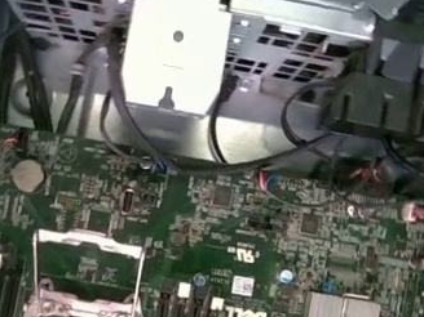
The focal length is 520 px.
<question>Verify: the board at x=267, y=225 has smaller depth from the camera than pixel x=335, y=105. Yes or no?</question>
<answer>no</answer>
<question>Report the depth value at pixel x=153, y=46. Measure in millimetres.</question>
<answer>Around 252mm.</answer>
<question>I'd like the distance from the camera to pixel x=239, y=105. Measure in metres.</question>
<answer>Estimated at 0.352m.</answer>
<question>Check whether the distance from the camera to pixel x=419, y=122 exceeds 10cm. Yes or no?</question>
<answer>yes</answer>
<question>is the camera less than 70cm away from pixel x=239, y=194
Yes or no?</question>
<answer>yes</answer>
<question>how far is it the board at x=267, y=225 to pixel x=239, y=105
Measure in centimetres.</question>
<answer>Approximately 8.5cm.</answer>
